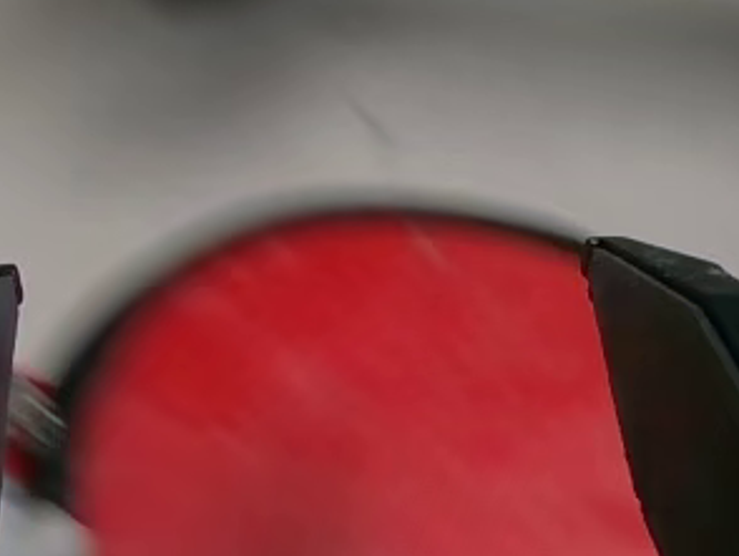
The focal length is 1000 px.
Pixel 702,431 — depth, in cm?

9.9 cm

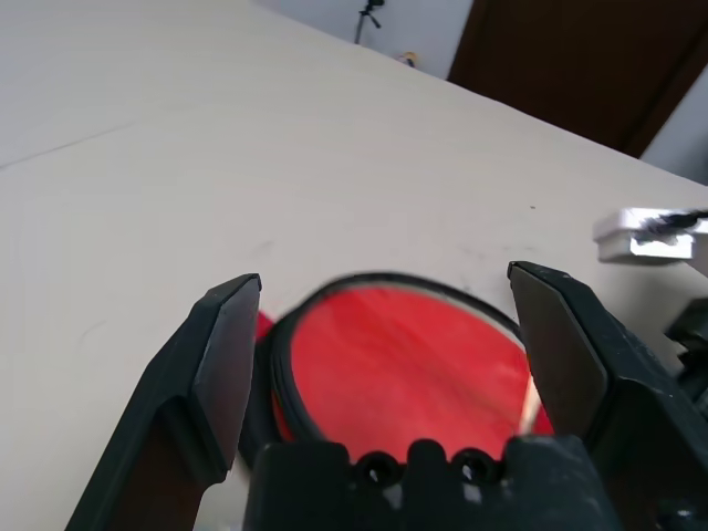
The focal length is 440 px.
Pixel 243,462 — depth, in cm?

20.7 cm

